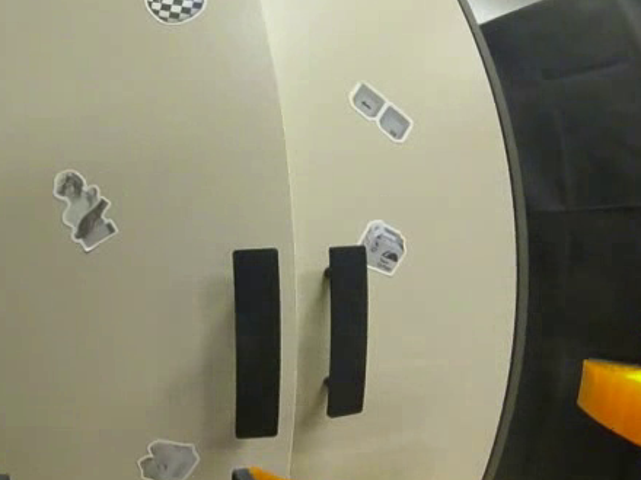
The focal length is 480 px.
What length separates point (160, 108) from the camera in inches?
11.47

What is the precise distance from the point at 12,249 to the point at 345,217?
0.234m

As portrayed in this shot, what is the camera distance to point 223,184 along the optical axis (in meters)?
0.304

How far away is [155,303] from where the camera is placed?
11.11 inches

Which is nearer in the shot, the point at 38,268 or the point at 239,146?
the point at 38,268

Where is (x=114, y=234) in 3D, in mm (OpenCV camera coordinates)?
(-130, -4, 274)

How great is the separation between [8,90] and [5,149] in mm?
51

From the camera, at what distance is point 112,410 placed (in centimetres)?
26.7

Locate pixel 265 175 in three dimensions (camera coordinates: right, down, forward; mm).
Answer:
(-36, -50, 317)

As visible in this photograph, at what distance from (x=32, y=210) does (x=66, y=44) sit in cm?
14.2

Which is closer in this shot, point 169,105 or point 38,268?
point 38,268

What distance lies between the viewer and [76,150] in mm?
268

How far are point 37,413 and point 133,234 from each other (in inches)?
6.12

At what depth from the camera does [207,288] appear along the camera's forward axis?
0.295 meters

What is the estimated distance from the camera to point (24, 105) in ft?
0.838

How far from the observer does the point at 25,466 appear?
0.240 meters

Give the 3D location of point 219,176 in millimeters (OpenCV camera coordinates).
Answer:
(-66, -48, 303)

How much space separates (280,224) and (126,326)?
0.425 feet

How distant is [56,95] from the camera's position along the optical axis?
265 millimetres

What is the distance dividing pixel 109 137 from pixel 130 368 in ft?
0.580

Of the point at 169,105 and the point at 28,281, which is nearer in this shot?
the point at 28,281
